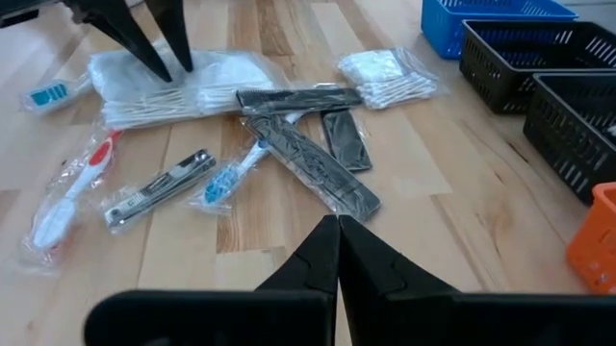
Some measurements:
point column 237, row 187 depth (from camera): 228 mm
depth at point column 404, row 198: 229 mm
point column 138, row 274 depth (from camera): 181 mm
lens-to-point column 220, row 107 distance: 278 mm
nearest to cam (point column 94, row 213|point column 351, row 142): point column 94, row 213
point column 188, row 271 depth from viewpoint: 183 mm
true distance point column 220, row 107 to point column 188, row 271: 151 mm
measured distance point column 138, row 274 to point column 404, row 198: 181 mm
